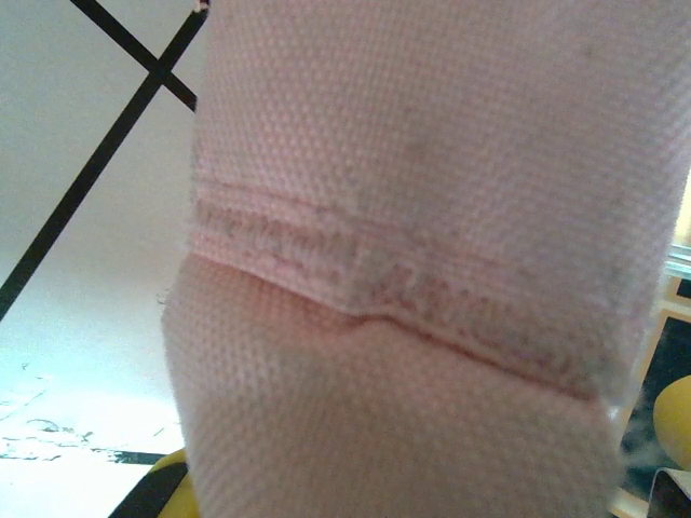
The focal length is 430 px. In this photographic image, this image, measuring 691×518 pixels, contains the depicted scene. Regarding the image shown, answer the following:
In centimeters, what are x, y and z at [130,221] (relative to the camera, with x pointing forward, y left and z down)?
(11.1, 5.6, -1.0)

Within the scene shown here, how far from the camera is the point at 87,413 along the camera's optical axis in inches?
4.63

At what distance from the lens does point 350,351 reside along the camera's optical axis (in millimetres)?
53

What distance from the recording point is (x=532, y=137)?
5.2cm

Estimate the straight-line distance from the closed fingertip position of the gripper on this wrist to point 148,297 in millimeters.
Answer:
67

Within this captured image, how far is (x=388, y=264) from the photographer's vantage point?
54 millimetres

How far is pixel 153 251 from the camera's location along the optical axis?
118 mm

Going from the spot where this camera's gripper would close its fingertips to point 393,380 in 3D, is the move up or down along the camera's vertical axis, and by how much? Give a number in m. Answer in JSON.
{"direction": "up", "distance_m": 0.020}

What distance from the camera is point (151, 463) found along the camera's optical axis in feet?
0.45

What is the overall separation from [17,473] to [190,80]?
0.11m

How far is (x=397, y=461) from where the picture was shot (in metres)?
0.05

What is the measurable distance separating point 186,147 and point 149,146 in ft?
0.03

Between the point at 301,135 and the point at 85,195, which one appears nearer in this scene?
the point at 301,135

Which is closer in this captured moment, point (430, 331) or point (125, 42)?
point (430, 331)

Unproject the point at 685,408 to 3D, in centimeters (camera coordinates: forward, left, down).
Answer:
(69.6, -56.2, 24.2)

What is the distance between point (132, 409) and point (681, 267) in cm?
93.6

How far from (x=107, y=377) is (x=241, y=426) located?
8.5cm

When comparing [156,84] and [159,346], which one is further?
[159,346]

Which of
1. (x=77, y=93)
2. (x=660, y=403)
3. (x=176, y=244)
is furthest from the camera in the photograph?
(x=660, y=403)

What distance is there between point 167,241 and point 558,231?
0.10 meters

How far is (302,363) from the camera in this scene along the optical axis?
0.173 feet

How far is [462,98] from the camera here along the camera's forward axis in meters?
0.05

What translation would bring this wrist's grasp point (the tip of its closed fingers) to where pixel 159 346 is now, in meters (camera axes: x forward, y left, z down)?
(0.035, 0.057, -0.008)

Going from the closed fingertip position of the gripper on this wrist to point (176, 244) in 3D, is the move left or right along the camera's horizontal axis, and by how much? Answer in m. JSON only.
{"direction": "left", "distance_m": 0.049}

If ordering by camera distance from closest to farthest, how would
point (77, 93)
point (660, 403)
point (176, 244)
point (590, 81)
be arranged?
point (590, 81) → point (77, 93) → point (176, 244) → point (660, 403)

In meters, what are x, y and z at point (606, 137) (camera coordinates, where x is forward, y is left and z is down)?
(0.051, -0.032, -0.015)

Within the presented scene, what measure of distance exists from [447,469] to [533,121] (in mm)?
43
